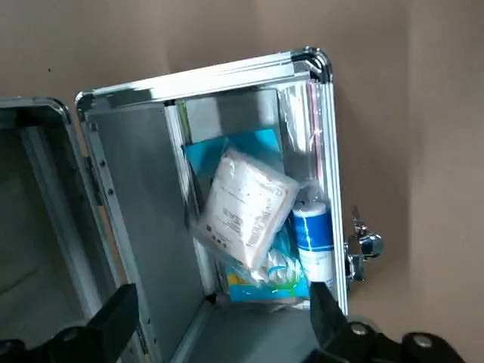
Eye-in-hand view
* **up/down move to align with the latch at pixel [364, 246] (tool frame) (cm):** up: 1.0
* **the white packet fingertip range (cm):** 11.6
* **the latch at pixel [364, 246] left or right of hand:** right
